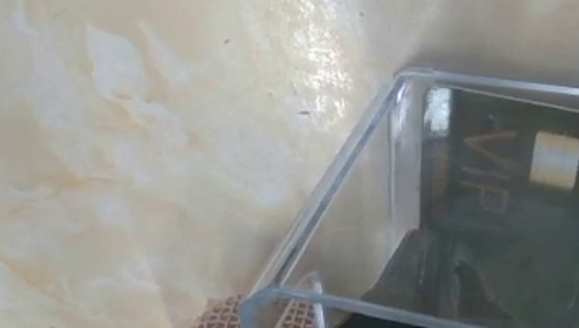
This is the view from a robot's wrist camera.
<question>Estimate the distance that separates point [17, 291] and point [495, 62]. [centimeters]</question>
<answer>around 16.4 cm</answer>
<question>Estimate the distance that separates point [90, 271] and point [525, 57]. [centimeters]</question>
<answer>around 13.7 cm</answer>
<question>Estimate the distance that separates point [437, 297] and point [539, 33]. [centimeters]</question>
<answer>around 5.0 cm</answer>
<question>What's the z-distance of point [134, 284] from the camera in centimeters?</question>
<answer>around 20.5 cm</answer>
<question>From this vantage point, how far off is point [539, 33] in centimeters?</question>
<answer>around 11.9 cm</answer>
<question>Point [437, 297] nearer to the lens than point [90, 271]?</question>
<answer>yes</answer>
